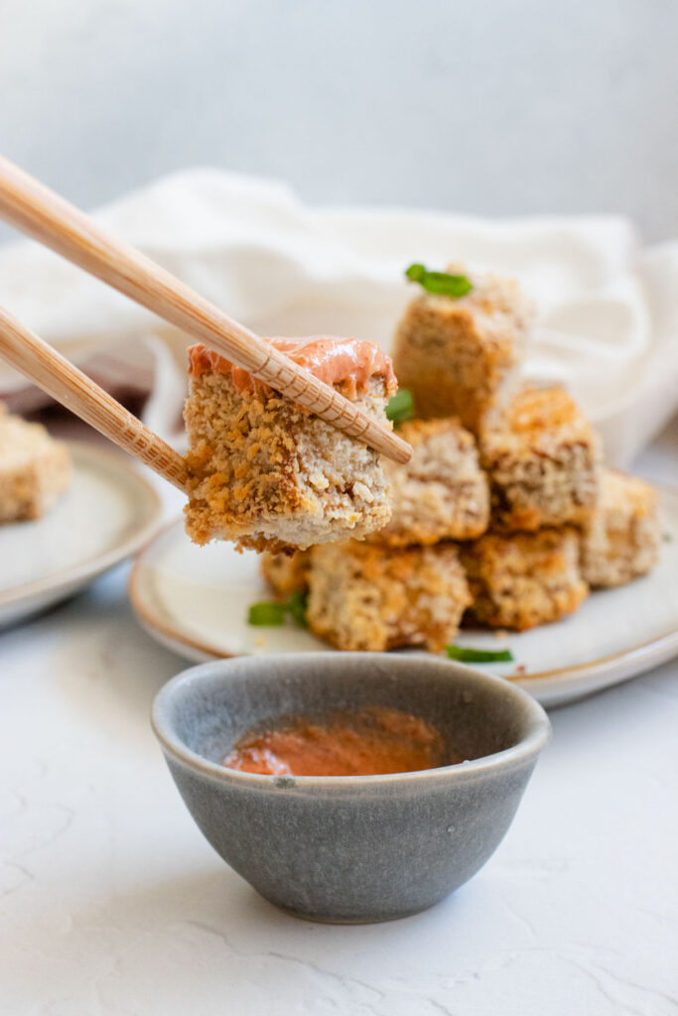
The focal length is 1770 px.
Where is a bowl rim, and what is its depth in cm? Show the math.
Position in the image: (272, 781)
Edge pixels: (151, 717), (550, 729)
Size in the image = √((550 − 151)² + (729 − 717)²) = 399 px
Actual size ≈ 7.8 cm
Depth = focal length × actual size / size in the image = 1770 × 7.8 / 399 = 34.6 cm
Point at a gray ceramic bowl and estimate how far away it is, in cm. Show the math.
Position in the image: (350, 814)
Edge pixels: (168, 762), (521, 793)
Size in the image = √((521 − 168)² + (793 − 762)²) = 354 px
Actual size ≈ 6.9 cm
Depth = focal length × actual size / size in the image = 1770 × 6.9 / 354 = 34.5 cm
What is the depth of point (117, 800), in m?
0.412
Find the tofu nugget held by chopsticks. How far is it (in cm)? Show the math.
Position in the image: (284, 450)
Edge pixels: (188, 532), (389, 361)
Size in the image = √((389 − 188)² + (532 − 361)²) = 264 px
Actual size ≈ 4.8 cm
Depth = focal length × actual size / size in the image = 1770 × 4.8 / 264 = 32.2 cm
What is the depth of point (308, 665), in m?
0.387
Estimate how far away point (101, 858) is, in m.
0.386
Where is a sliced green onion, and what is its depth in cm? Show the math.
Position in the image: (478, 654)
Edge pixels: (446, 651), (512, 658)
Size in the image = √((512 − 446)² + (658 − 651)²) = 66 px
Actual size ≈ 1.7 cm
Depth = focal length × actual size / size in the image = 1770 × 1.7 / 66 = 45.6 cm
